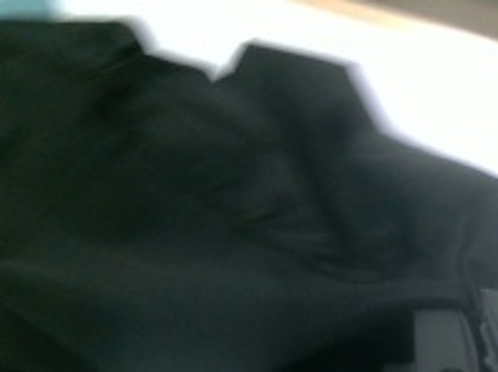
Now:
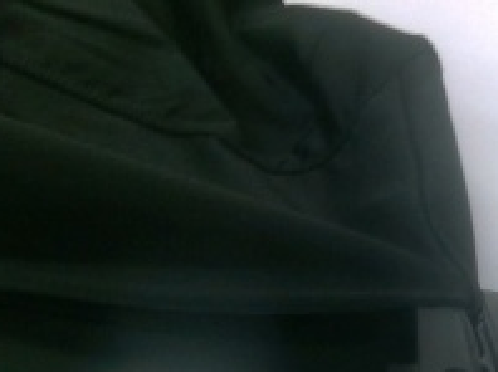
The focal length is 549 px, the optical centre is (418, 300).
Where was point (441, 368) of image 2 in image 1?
on the gripper
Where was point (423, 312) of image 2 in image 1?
on the gripper
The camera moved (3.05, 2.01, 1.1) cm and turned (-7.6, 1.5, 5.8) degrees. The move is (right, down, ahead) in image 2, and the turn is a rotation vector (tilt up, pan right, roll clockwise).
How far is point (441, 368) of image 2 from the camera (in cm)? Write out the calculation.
Match in image 1: it moves with the camera, so can't triangulate
Estimated depth ≈ 8.2 cm
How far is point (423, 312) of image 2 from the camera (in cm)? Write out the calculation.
Match in image 1: it moves with the camera, so can't triangulate
Estimated depth ≈ 11.3 cm
